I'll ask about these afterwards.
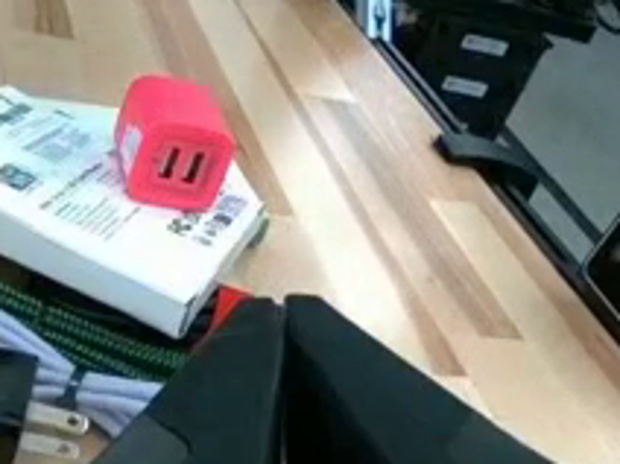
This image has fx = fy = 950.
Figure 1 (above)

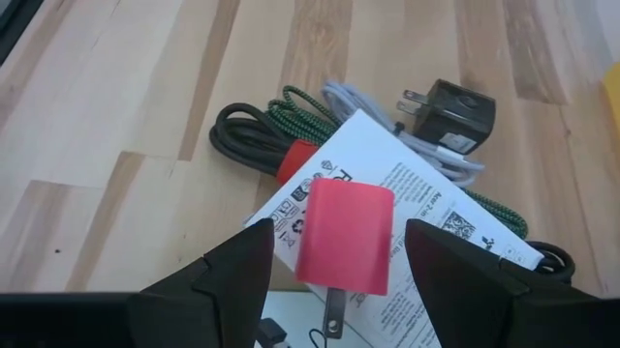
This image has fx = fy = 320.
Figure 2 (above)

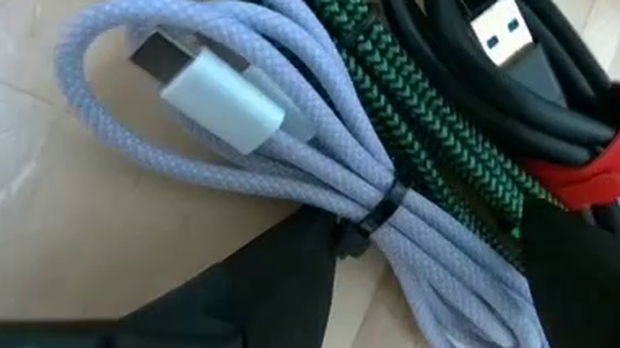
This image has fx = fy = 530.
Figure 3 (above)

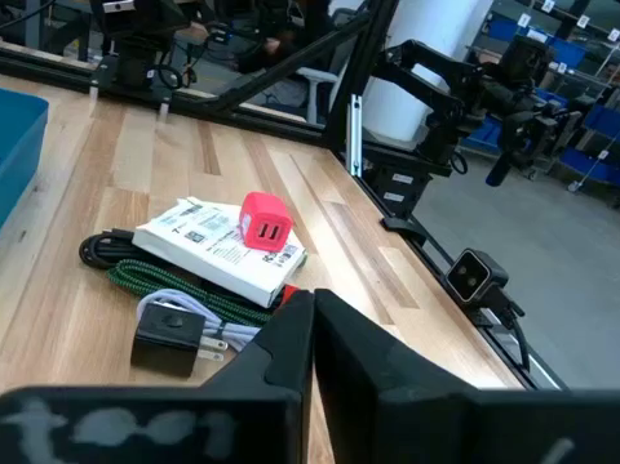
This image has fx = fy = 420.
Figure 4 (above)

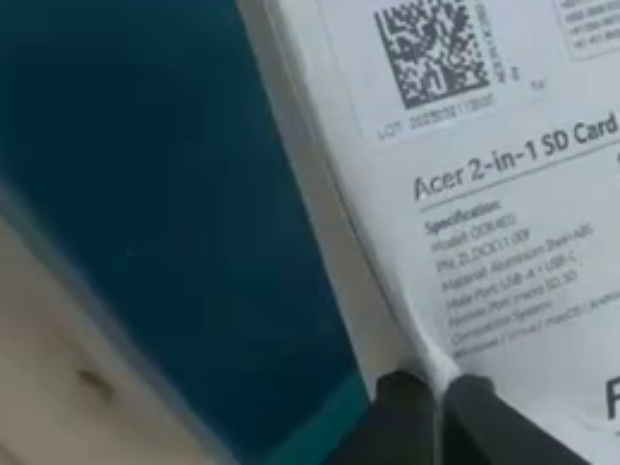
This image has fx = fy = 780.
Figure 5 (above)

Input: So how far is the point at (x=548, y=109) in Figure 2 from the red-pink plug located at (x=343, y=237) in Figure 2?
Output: 220 millimeters
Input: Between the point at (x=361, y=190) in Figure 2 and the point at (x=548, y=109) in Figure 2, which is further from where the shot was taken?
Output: the point at (x=548, y=109) in Figure 2
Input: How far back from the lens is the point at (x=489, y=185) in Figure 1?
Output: 566 millimeters
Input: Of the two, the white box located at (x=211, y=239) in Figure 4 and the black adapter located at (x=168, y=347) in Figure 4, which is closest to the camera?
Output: the black adapter
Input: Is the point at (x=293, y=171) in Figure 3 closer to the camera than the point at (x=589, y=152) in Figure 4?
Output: yes
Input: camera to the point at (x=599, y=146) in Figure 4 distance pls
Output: 4219 millimeters
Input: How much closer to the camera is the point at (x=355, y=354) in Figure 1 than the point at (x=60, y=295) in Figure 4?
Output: 186 millimeters
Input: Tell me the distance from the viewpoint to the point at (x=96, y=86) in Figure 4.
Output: 622 millimeters
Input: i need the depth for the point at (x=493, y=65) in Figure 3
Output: 100 millimeters
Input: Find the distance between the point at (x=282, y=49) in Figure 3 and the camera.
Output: 88 millimeters
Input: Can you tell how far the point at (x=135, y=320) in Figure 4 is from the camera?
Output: 283 millimeters
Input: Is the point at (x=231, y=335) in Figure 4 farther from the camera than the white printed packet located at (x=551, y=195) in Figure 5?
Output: yes
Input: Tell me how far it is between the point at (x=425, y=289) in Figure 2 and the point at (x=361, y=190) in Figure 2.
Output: 40 millimeters
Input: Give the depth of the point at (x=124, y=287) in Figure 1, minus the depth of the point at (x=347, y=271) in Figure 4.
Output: -146 millimeters
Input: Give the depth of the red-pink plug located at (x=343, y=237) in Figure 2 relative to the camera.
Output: 109 millimeters
